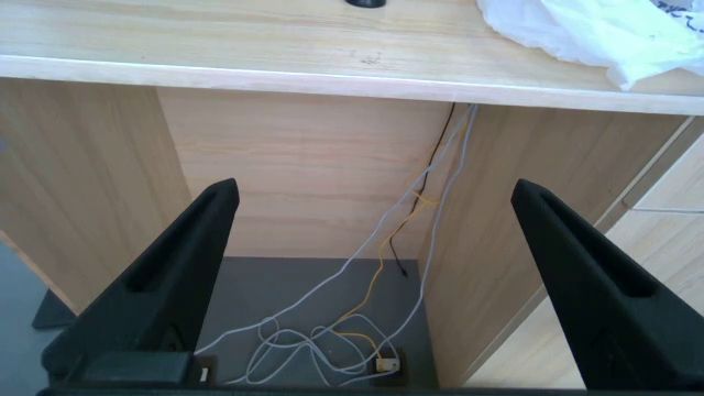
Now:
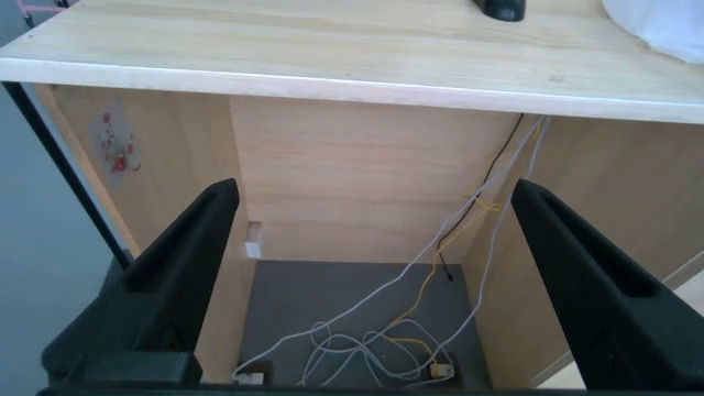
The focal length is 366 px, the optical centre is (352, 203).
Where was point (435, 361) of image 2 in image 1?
[379, 355]
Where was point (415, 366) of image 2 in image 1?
[360, 361]
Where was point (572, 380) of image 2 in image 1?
[499, 371]
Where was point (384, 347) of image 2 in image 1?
[331, 341]
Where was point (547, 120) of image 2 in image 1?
[474, 109]
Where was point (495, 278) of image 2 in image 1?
[439, 272]
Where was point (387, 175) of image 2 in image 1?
[328, 169]
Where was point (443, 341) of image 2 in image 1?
[389, 335]
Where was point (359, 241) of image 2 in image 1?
[310, 236]
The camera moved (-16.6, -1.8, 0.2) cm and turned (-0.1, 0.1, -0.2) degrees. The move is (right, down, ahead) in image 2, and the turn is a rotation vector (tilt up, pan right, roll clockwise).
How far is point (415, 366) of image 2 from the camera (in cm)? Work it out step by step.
In image 1: (360, 361)
Lens distortion: small
Corrected for the turn = (360, 361) rotated by (0.1, -0.1, 0.2) degrees = (359, 360)
Disparity in x = 359 - 415 = -56 px
Pixels from centre = 359 - 352 = 7 px
Depth = (focal length * move right - pixels from centre * move ahead) / disparity = (366 * (-16.6) - 7 * 0.2) / (-56) = (-6075.6 - 1.4) / (-56) = -6077 / (-56) = 108.5 cm
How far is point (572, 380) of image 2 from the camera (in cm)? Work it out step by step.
In image 1: (499, 371)
Lens distortion: small
Corrected for the turn = (499, 371) rotated by (0.1, -0.1, 0.2) degrees = (498, 371)
Disparity in x = 498 - 572 = -74 px
Pixels from centre = 498 - 352 = 146 px
Depth = (focal length * move right - pixels from centre * move ahead) / disparity = (366 * (-16.6) - 146 * 0.2) / (-74) = (-6075.6 - 29.2) / (-74) = -6104.8 / (-74) = 82.5 cm
